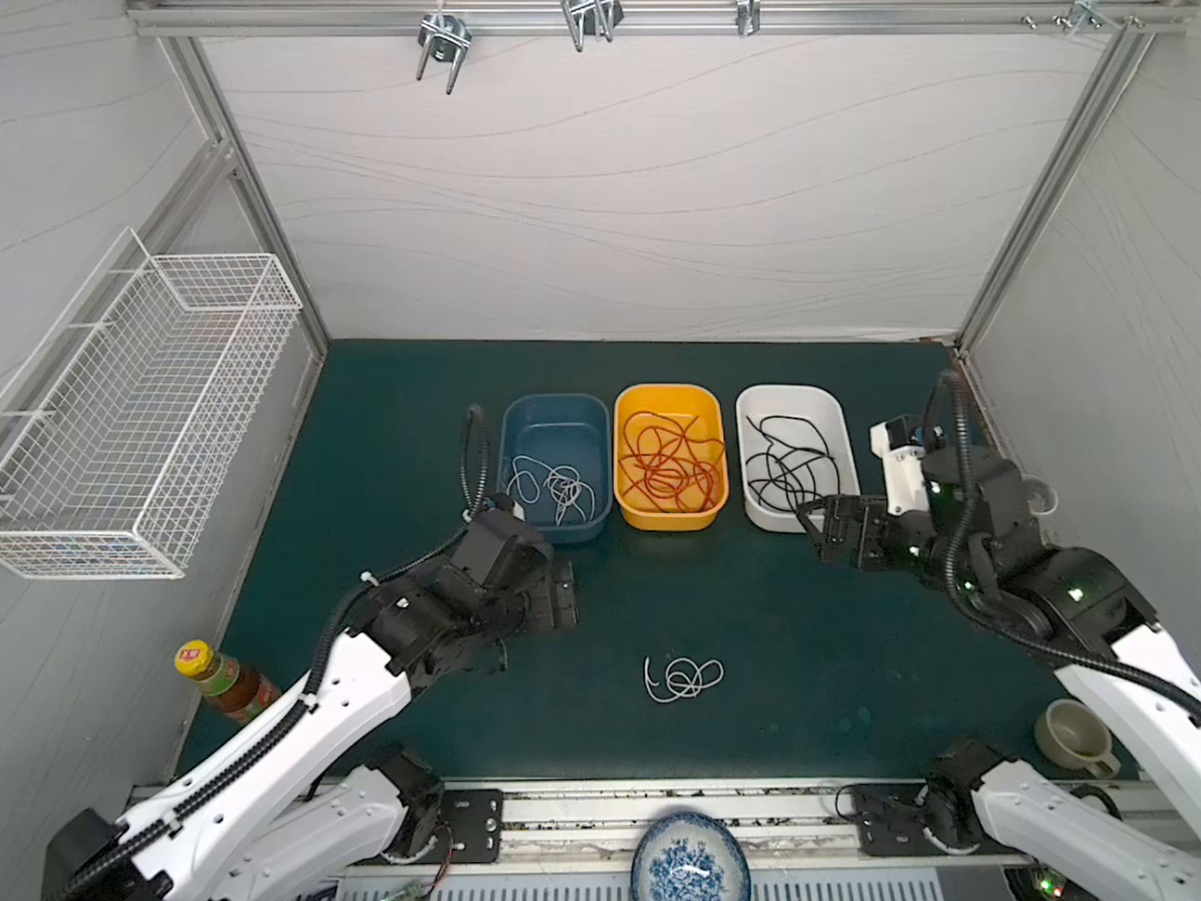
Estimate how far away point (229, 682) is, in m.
0.722
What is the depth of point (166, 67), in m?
0.851
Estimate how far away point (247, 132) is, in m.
0.953
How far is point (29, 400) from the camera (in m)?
0.628
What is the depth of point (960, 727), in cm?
82.8
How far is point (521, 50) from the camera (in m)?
0.867
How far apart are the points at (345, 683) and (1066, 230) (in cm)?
110.8
